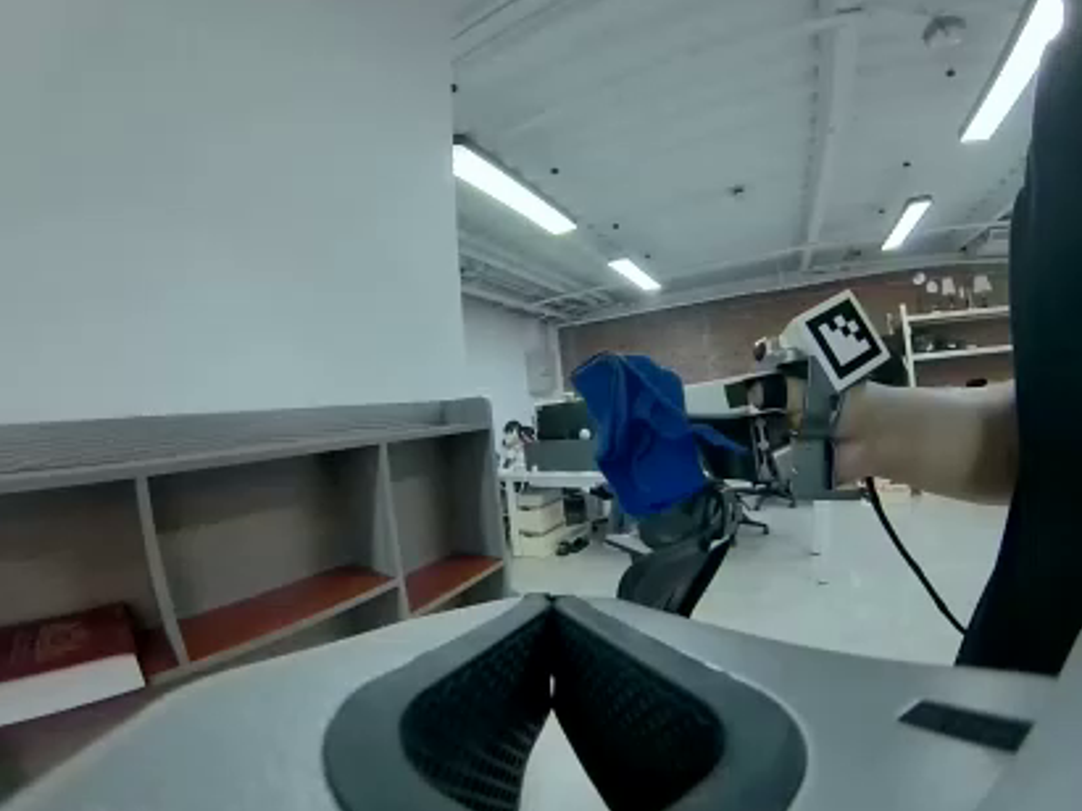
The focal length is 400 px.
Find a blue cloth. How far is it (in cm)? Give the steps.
Position in the image: (635, 401)
Edges: (580, 366), (694, 490)
Size in pixels = sqrt((694 - 580)^2 + (490 - 366)^2) = 168 px
True size ≈ 13.9 cm
Depth = focal length * true size / size in pixels = 400 * 13.9 / 168 = 33.1 cm
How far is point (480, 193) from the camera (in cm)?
283.3
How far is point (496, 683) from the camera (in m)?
0.081
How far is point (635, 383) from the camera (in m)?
0.306
